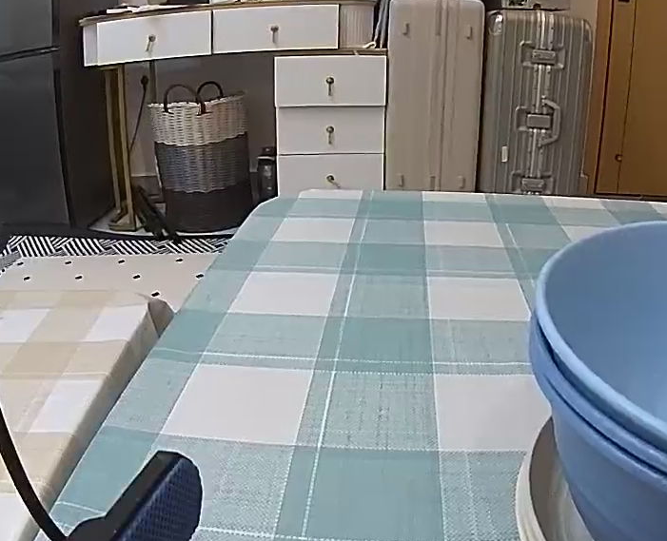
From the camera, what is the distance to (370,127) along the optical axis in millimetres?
2229

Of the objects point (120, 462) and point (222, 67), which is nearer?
point (120, 462)

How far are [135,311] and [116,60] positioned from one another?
1.74 meters

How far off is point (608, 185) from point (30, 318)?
2.84 meters

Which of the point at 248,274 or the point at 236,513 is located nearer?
the point at 236,513

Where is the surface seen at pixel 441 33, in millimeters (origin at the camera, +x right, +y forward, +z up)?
(383, 2041, 899)

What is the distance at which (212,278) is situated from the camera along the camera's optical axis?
605 mm

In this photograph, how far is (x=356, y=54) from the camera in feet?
6.90

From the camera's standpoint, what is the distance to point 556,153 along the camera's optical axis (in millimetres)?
2182

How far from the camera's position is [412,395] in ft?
1.32

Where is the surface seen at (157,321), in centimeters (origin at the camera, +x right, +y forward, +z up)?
(-25.2, 79.7, -7.0)

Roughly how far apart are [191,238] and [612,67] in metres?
2.16

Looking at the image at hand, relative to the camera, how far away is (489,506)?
294 millimetres

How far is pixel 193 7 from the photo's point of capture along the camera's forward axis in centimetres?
204.8

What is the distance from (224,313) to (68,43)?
6.897 ft

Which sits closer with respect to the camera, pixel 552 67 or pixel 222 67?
pixel 552 67

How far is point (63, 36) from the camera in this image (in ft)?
6.72

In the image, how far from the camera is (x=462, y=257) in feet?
2.10

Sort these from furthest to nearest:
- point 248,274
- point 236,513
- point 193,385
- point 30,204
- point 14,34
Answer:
point 30,204 → point 14,34 → point 248,274 → point 193,385 → point 236,513

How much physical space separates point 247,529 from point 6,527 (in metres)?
0.28

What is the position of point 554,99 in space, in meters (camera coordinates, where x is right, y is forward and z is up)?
(0.847, 2.094, 0.684)

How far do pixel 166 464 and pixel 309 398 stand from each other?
30.8 centimetres

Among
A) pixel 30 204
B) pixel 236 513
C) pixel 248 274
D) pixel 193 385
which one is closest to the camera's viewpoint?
pixel 236 513
